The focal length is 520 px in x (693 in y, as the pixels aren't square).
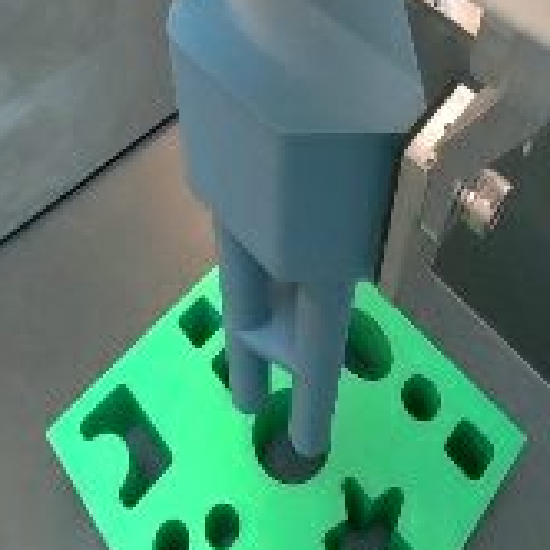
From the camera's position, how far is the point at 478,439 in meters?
0.348

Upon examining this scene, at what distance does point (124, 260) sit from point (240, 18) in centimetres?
36.8

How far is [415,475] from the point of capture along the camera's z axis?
330 millimetres

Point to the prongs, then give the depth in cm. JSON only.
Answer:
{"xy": [286, 359], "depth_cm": 19.2}

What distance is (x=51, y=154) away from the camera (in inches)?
20.06

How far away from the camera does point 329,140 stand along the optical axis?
0.121 meters

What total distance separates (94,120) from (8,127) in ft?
0.267

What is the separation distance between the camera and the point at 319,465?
0.377 meters

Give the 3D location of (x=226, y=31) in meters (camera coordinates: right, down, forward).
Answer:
(-0.013, -0.048, 0.136)

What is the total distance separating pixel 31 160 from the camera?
0.500 metres

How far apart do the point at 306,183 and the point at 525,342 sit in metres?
0.352

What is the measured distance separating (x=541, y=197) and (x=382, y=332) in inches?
5.11

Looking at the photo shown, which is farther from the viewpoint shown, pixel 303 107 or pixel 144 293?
pixel 144 293

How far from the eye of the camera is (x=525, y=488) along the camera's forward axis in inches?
14.78

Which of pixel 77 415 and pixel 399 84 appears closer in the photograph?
pixel 399 84

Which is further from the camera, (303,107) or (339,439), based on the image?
(339,439)

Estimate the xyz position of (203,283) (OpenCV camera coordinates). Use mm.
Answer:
(-55, 5, 404)

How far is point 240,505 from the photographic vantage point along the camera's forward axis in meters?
0.323
